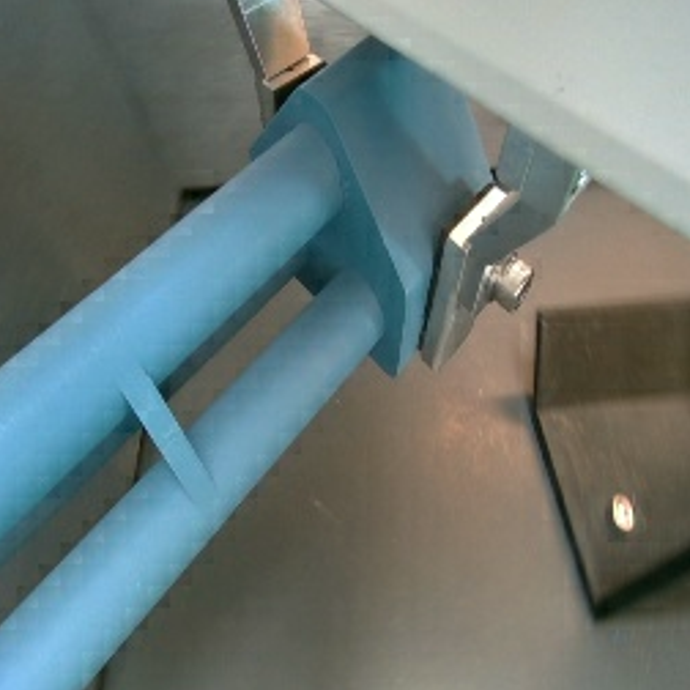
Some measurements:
I wonder if the point at column 329, row 198 is further away from the camera than the point at column 214, row 387.
[A] No
[B] Yes
=> A
what is distance between the point at column 26, row 570 and the point at column 329, row 198
[A] 0.077 m
[B] 0.038 m
[C] 0.155 m
[D] 0.019 m
=> C
Is it the point at column 557, row 480 or the point at column 26, row 570 that's farther from the camera?
[A] the point at column 26, row 570
[B] the point at column 557, row 480
=> B
What's the distance from my viewpoint to the point at column 395, row 124?
[A] 1.123 m
[B] 0.524 m
[C] 0.245 m
[D] 0.114 m
=> D
